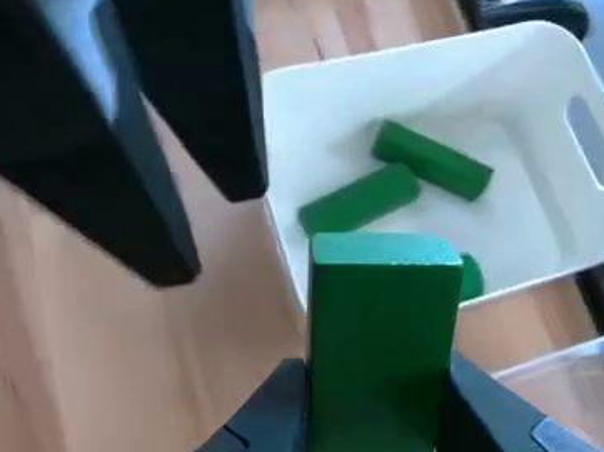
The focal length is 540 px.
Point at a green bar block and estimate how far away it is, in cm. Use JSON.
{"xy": [387, 190], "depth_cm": 33.3}
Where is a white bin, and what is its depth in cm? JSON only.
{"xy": [479, 87], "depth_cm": 35.2}
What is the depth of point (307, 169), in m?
0.345
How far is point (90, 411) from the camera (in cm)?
28.9
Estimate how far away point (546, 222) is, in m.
0.355
